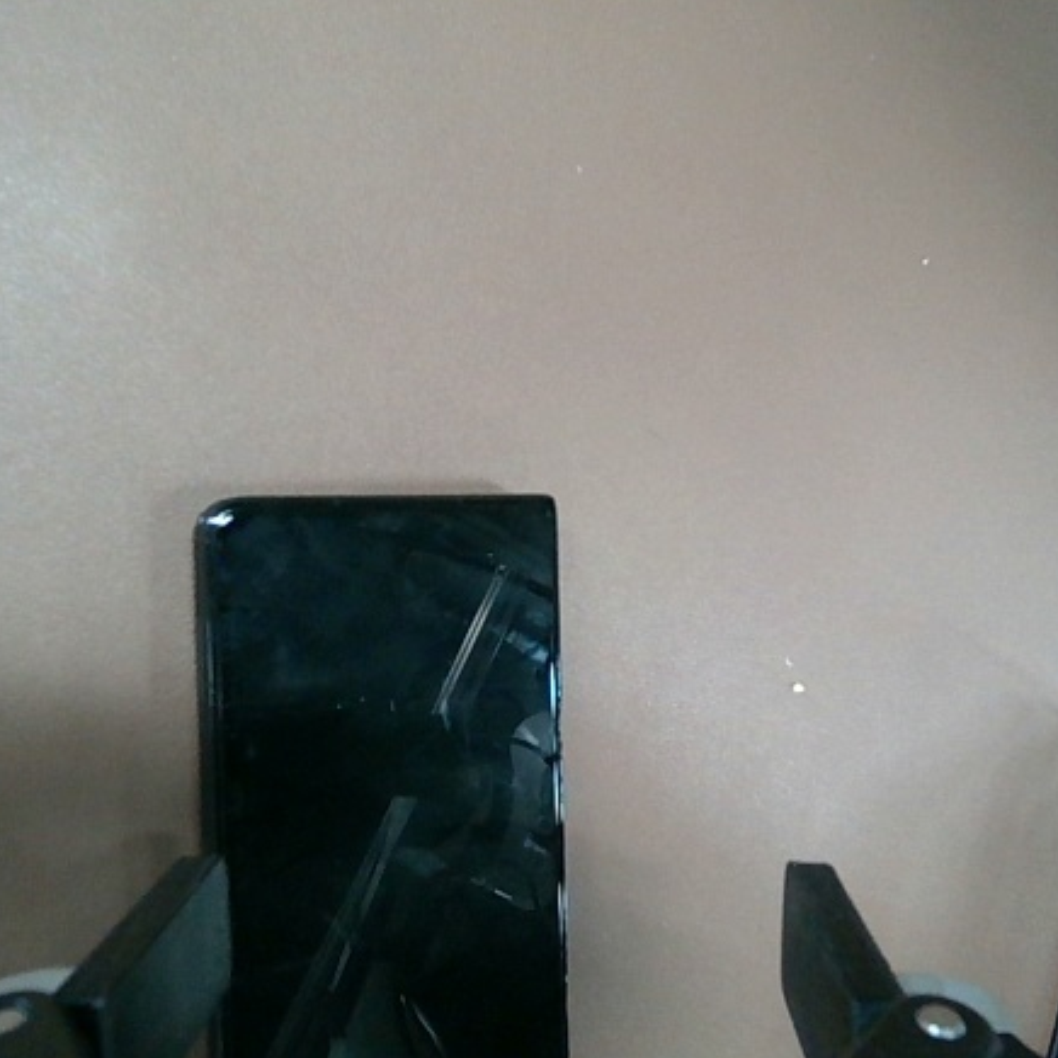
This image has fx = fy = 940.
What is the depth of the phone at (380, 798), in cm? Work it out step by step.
Real size ≈ 7.2 cm
Endpoints: (203, 802), (562, 795)
Size in pixels = √((562 - 203)² + (802 - 795)²) = 359 px
Depth = focal length · real size / size in pixels = 940 · 7.2 / 359 = 18.9 cm
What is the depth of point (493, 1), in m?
0.199
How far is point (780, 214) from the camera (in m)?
0.246
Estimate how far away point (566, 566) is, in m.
0.214
